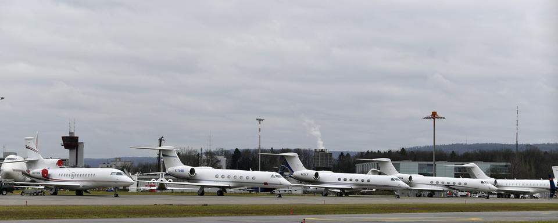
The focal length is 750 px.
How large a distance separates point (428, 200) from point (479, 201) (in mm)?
5152

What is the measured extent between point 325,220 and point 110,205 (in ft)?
59.7

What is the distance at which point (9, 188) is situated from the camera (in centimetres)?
7969

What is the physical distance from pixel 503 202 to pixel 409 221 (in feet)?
139

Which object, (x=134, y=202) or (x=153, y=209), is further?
(x=134, y=202)

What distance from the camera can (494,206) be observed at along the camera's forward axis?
5950cm

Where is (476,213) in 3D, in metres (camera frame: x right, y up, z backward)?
(12.44, -6.43, -47.31)

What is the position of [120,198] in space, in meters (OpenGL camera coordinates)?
(-14.03, -7.67, -66.25)

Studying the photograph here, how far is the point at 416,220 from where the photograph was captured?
3647 centimetres

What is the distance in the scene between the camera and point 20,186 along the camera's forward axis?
260 ft

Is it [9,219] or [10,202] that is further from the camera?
[10,202]

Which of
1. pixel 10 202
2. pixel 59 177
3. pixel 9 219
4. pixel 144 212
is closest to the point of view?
pixel 9 219

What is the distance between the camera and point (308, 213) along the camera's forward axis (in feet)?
144

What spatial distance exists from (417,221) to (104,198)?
3721 centimetres

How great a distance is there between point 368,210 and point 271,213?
857 cm

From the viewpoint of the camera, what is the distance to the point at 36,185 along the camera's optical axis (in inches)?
3007

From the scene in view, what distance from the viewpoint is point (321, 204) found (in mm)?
57000

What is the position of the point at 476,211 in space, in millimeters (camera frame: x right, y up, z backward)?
(13276, -6726, -50344)

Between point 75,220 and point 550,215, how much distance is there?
90.9 feet

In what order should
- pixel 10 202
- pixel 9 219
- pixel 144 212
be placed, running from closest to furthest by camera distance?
pixel 9 219, pixel 144 212, pixel 10 202

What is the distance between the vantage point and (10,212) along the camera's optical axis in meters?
39.2

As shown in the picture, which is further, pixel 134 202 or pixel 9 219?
pixel 134 202

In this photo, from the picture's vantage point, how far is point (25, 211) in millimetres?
40875
